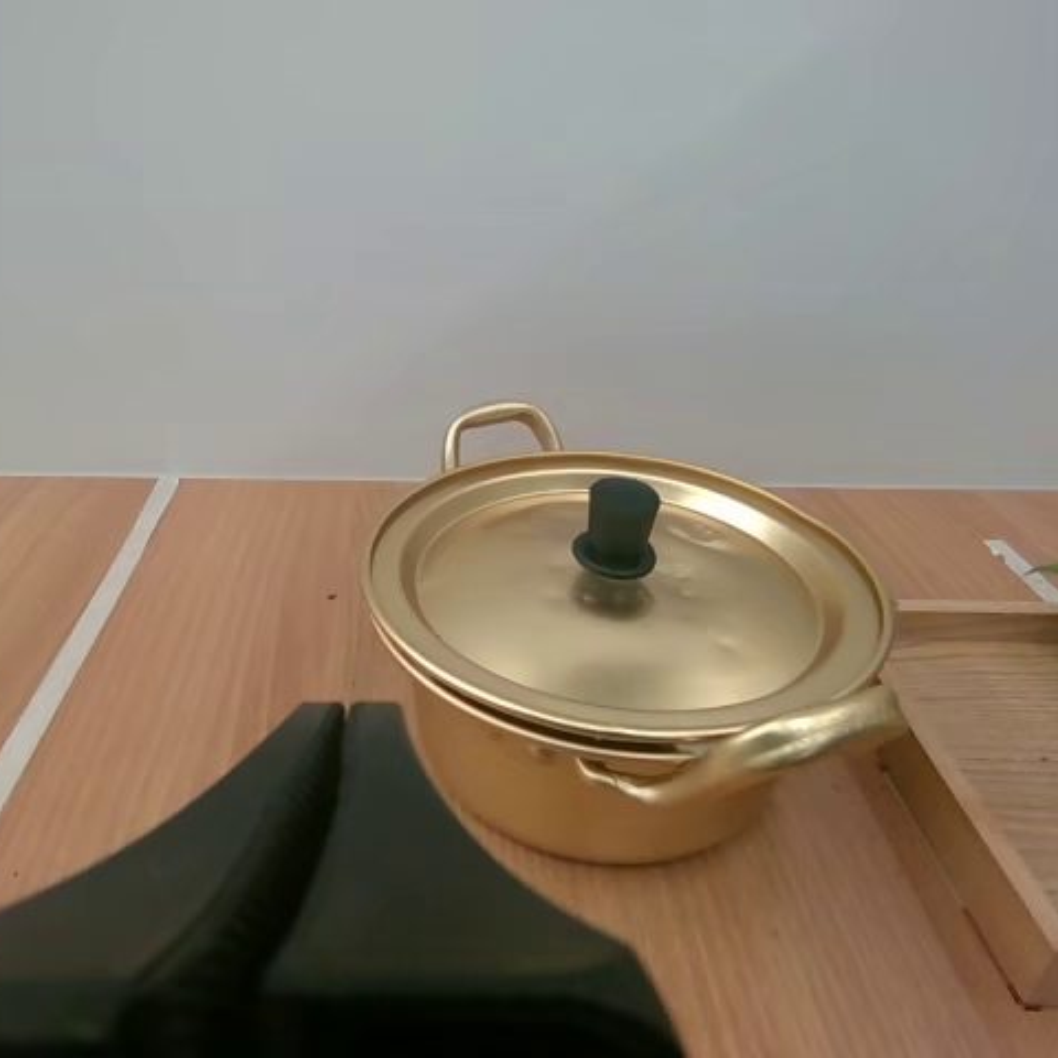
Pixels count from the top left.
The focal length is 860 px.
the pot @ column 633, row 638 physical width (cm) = 15.7
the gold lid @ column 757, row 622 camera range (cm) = 26.4
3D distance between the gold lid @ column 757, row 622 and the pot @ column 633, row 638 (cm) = 4.2
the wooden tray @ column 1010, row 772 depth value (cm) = 29.4
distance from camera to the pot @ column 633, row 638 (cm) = 25.3
